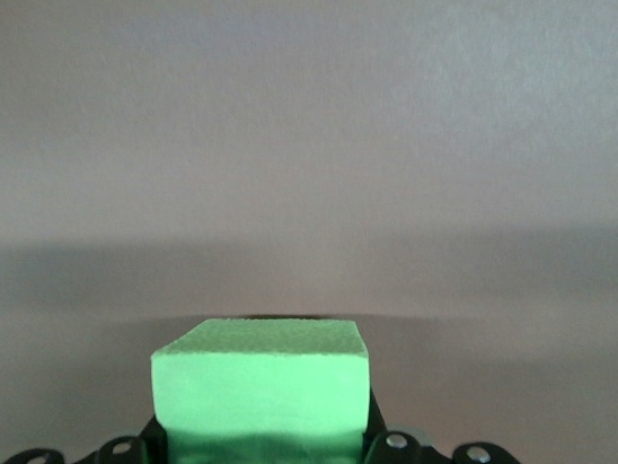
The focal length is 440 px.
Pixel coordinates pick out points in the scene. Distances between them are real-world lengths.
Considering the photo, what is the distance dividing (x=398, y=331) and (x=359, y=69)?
11.8cm

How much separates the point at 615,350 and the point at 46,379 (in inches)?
10.78

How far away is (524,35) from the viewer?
0.600 feet

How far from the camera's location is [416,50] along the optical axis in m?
0.18

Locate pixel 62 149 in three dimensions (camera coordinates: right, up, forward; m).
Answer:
(-0.113, 0.038, 0.198)

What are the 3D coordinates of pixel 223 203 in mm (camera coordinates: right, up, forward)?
(-39, 13, 198)

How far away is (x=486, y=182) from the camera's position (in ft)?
0.63

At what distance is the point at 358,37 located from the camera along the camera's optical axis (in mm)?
186

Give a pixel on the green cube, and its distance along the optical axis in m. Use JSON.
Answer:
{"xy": [263, 386], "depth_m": 0.115}

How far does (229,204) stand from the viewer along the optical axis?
19.8 centimetres

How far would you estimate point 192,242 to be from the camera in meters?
0.20

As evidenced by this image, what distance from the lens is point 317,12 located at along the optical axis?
0.18 metres

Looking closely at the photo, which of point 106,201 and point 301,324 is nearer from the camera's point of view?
point 301,324

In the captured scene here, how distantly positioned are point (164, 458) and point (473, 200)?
0.15m

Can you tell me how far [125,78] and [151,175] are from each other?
4.4 cm

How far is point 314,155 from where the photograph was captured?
193 millimetres

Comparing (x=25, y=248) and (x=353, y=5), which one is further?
(x=25, y=248)
